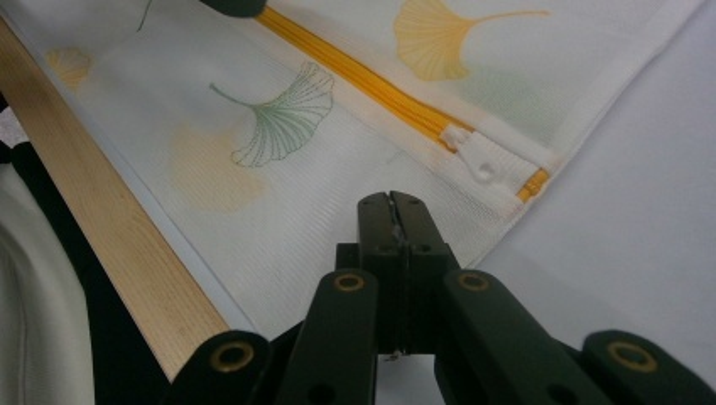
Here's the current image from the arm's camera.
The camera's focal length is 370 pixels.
Prompt: Looking at this photo, would you say the point at (350, 287) is nearer to the camera than the point at (387, 129)?
Response: Yes

Prompt: Between the point at (358, 161) and the point at (159, 145), which is at greater depth?
Response: The point at (159, 145)

Prompt: the depth at the point at (661, 172)?
Response: 11.4 cm

Prompt: Depth of the point at (698, 248) from the viewer?
Response: 10.4 cm

Prompt: Estimate depth: the point at (701, 162).
Response: 11.4 cm

